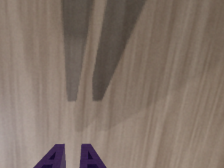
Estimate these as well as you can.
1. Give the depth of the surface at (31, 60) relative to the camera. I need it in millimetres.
~129 mm
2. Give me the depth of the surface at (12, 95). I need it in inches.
~5.3 in
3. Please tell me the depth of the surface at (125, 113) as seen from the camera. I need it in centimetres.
~14.4 cm
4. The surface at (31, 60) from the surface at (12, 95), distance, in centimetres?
~2.2 cm
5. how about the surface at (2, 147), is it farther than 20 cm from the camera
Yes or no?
no
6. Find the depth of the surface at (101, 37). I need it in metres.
~0.127 m
